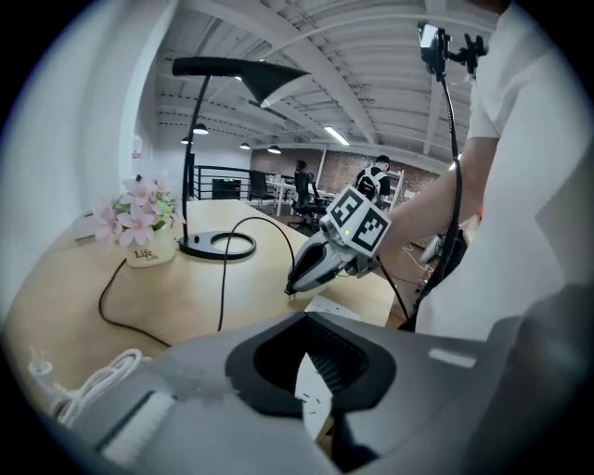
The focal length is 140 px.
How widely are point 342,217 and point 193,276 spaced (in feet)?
0.992

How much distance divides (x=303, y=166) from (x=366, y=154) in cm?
279.5

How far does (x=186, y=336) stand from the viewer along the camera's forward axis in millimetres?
140

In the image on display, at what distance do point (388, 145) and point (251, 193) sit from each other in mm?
4045

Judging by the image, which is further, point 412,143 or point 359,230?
point 412,143

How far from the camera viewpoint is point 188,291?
20.7cm

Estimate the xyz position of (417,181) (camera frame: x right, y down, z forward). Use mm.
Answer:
(3231, -1593, 3012)

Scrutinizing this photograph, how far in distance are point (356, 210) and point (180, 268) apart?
0.357m

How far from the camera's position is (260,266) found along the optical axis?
32.7 centimetres

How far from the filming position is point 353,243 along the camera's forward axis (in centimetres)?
18.6

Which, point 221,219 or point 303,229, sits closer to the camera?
point 221,219

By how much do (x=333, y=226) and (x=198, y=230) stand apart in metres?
0.434

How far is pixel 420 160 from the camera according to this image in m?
2.730

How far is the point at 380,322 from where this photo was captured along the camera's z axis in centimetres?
23.1

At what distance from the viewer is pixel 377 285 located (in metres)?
0.350

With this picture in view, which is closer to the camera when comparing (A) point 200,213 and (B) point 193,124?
(B) point 193,124

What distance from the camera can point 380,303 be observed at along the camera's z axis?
0.282 m

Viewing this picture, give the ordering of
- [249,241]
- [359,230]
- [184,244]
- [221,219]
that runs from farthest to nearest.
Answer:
1. [221,219]
2. [249,241]
3. [184,244]
4. [359,230]

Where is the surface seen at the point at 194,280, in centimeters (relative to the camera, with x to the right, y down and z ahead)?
(-20.5, 8.1, 23.3)

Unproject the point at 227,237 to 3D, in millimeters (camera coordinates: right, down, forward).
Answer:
(-224, -4, 413)

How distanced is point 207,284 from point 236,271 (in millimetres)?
69

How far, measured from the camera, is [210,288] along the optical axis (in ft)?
0.751

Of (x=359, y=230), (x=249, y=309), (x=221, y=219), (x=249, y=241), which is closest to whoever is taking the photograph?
(x=359, y=230)
